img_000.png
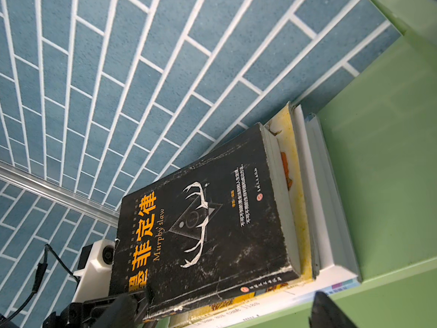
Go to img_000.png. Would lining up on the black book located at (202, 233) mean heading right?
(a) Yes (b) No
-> (b)
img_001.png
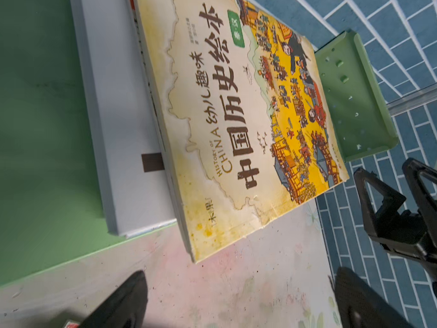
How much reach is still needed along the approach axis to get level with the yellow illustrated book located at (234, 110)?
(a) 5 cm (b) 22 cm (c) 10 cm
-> (c)
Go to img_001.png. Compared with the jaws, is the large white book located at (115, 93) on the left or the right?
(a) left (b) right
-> (a)
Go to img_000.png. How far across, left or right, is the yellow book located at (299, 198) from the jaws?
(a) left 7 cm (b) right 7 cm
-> (b)
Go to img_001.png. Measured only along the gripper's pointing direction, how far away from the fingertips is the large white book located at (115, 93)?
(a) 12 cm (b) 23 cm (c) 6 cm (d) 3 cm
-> (c)
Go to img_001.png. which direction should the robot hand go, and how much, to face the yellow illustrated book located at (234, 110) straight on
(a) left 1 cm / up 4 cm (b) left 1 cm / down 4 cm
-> (a)
